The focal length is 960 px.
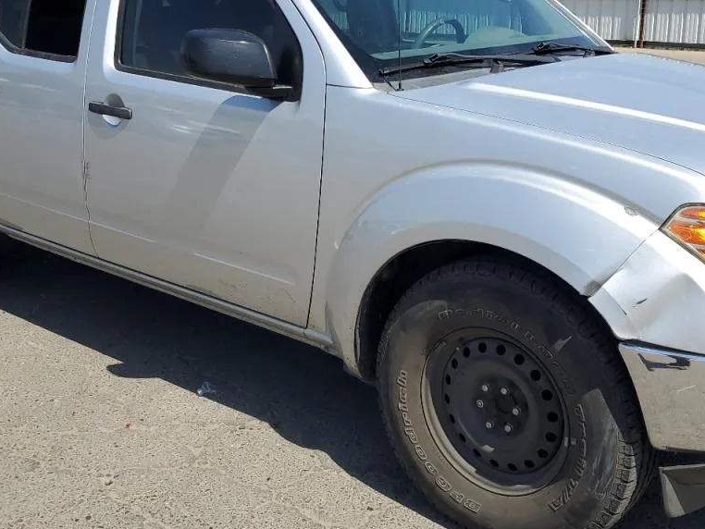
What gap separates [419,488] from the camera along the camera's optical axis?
3.18 meters

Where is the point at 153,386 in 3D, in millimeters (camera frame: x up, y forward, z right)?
(-521, 4168, -858)

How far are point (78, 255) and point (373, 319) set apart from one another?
170 cm

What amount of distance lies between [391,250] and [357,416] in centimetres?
113

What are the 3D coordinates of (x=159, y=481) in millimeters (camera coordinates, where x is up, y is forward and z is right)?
(-754, 3397, -672)

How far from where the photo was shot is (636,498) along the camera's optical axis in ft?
8.99

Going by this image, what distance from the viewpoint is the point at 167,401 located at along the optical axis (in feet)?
13.2

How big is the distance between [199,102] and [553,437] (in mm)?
1743

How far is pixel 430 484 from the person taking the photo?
10.2 ft

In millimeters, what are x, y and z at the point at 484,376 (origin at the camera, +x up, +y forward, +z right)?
(-341, 2933, 402)

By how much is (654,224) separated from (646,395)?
1.50ft

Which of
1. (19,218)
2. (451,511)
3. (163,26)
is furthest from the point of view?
(19,218)

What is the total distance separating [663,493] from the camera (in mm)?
2630

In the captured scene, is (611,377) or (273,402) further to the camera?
(273,402)

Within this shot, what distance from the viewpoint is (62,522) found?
124 inches

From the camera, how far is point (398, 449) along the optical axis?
320 cm

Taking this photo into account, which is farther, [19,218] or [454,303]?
[19,218]

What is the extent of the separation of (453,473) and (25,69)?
2610 mm

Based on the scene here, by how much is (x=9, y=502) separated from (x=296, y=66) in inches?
69.2

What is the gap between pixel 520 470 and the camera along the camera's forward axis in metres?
2.94

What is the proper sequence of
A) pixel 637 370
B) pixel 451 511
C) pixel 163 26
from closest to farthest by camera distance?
1. pixel 637 370
2. pixel 451 511
3. pixel 163 26

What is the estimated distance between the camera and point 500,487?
2970mm
